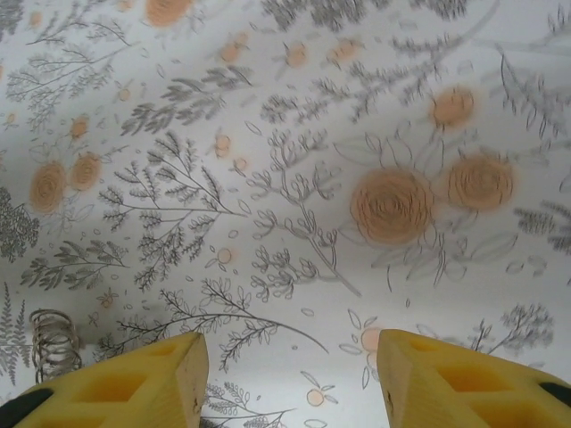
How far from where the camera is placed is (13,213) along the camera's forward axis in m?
0.284

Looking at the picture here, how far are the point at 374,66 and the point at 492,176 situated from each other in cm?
8.3

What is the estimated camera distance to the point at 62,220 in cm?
26.1

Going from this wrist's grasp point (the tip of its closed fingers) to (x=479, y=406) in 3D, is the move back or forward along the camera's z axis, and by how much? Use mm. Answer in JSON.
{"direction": "back", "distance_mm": 36}

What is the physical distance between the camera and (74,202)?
25.9 centimetres

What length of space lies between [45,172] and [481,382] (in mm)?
319

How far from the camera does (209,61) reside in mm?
230

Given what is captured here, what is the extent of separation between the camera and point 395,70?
0.597 feet

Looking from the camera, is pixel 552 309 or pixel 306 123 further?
pixel 306 123

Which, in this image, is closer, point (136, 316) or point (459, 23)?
point (459, 23)

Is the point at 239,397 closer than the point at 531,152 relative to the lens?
No

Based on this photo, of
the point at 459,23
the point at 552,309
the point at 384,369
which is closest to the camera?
the point at 384,369

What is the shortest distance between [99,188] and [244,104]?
0.126m

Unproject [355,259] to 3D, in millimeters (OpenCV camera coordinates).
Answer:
(34, 23, 176)

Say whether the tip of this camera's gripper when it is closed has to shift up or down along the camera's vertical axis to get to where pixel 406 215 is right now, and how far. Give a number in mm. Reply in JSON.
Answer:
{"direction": "up", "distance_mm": 35}

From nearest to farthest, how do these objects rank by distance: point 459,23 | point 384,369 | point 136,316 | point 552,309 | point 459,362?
point 459,362 → point 384,369 → point 552,309 → point 459,23 → point 136,316

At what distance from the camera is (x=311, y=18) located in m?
0.205

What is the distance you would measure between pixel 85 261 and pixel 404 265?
216 millimetres

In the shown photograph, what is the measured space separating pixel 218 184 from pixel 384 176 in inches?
3.88

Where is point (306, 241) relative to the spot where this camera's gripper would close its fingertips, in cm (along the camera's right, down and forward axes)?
(0.9, -2.1, 9.4)

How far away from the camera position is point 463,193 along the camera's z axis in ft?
0.531

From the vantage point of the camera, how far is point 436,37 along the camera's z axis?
0.176 m

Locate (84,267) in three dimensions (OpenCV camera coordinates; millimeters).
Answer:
(-145, 39, 246)

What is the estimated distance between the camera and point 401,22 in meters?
0.184

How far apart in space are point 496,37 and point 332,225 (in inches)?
4.75

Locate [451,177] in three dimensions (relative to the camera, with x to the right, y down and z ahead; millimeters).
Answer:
(77, -17, 165)

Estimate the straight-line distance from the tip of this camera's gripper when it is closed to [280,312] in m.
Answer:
0.095
